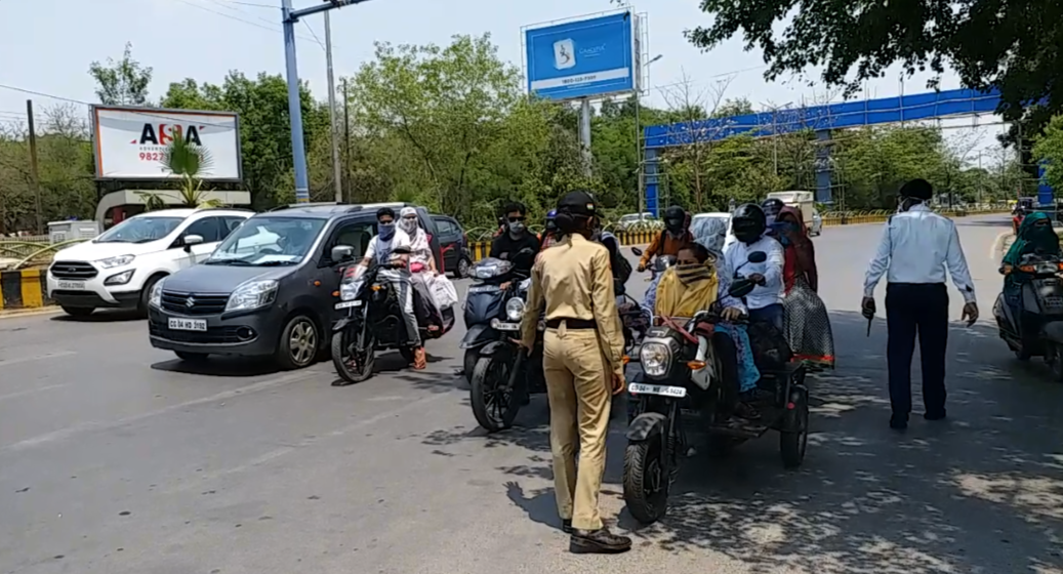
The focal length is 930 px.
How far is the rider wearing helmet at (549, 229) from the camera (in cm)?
769.5
